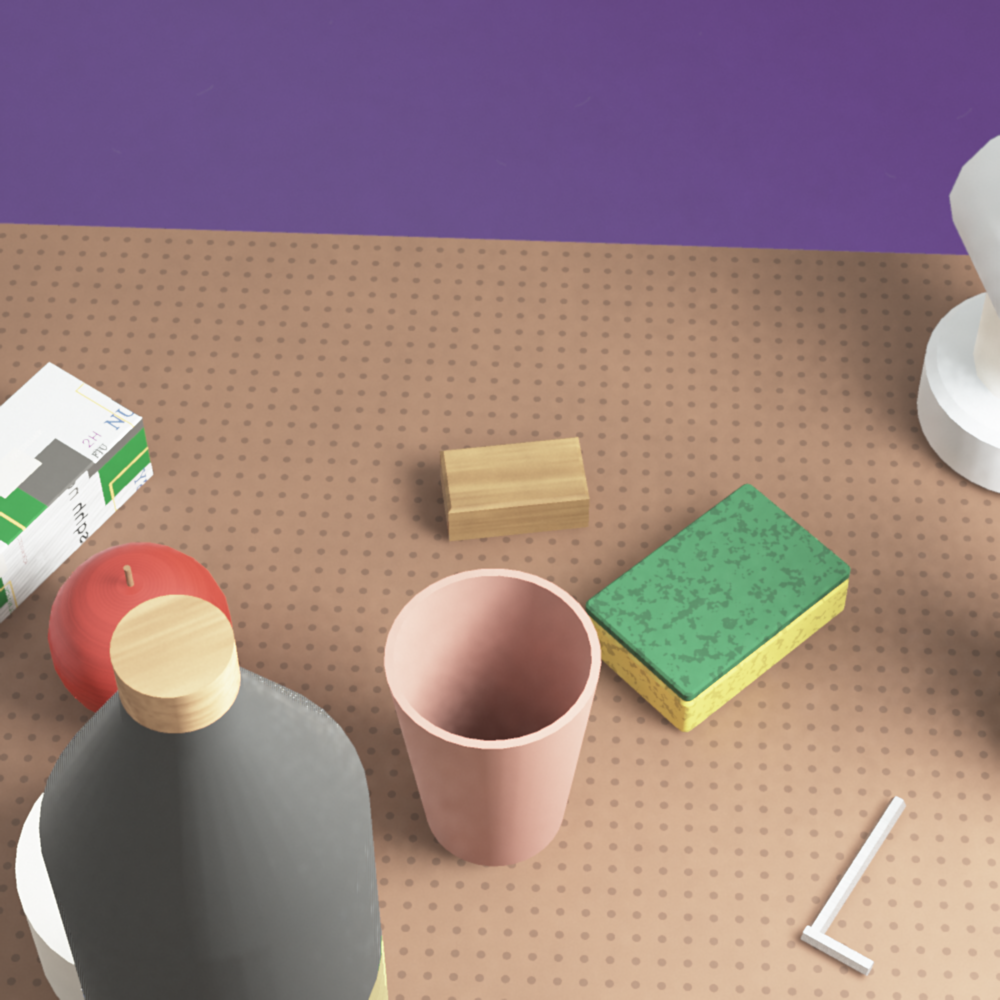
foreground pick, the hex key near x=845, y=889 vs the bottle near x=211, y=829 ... the bottle
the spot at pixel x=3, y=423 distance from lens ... 1.01 meters
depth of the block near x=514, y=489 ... 1.01 meters
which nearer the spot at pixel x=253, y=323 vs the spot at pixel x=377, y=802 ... the spot at pixel x=377, y=802
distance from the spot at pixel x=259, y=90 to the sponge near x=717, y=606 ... 1.62 meters
